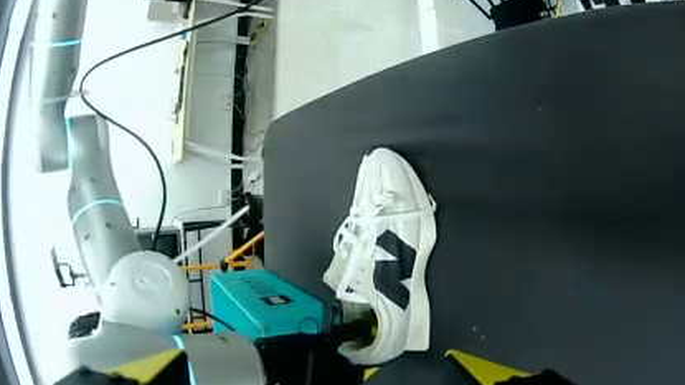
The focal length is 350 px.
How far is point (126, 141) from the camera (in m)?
2.804
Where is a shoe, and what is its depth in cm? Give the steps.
Position in the image: (382, 251)
Edges: (371, 366), (387, 147)
Span in the image = √((387 − 371)² + (366 − 147)²) = 220 px
Real span ≈ 28.5 cm
Depth = focal length × real span ÷ span in the image = 350 × 28.5 ÷ 220 = 45.3 cm
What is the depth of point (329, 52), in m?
1.969
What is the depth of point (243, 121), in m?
3.386
